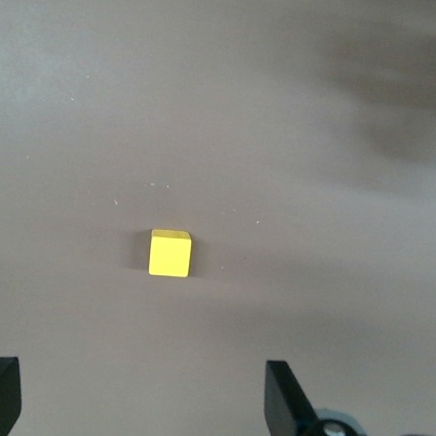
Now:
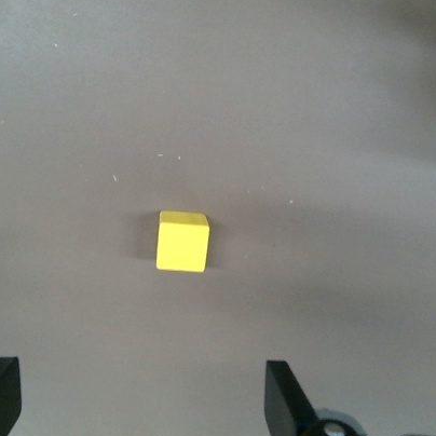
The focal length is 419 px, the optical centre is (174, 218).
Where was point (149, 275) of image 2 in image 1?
[142, 281]
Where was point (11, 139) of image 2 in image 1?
[34, 171]
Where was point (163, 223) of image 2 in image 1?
[154, 237]
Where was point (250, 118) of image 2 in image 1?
[223, 155]
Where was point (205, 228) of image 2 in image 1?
[188, 240]
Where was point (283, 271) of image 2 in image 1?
[252, 279]
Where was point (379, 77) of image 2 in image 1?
[322, 124]
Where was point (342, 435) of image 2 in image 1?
on the gripper
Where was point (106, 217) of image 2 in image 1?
[108, 234]
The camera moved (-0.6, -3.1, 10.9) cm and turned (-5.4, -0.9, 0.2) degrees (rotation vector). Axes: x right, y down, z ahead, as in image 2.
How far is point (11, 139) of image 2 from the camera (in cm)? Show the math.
Match in image 1: (34, 171)
Lens distortion: small
With the camera's turn undone = (34, 171) rotated by (5.4, 0.9, -0.2) degrees = (39, 131)
Disparity in x = 39 − 11 = 28 px
Pixels from centre = 39 − 174 = -135 px
Depth = (focal length × move right − pixels from centre × move ahead) ÷ disparity = (419 × (-0.6) − (-135) × 10.9) ÷ 28 = (-251.4 − (-1471.5)) ÷ 28 = 1220.1 ÷ 28 = 43.6 cm
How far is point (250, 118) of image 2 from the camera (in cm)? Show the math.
Match in image 1: (223, 155)
Lens distortion: small
With the camera's turn undone = (223, 155) rotated by (5.4, 0.9, -0.2) degrees = (230, 114)
Disparity in x = 230 − 250 = -20 px
Pixels from centre = 230 − 174 = 56 px
Depth = (focal length × move right − pixels from centre × move ahead) ÷ disparity = (419 × (-0.6) − 56 × 10.9) ÷ (-20) = (-251.4 − 610.4) ÷ (-20) = -861.8 ÷ (-20) = 43.1 cm
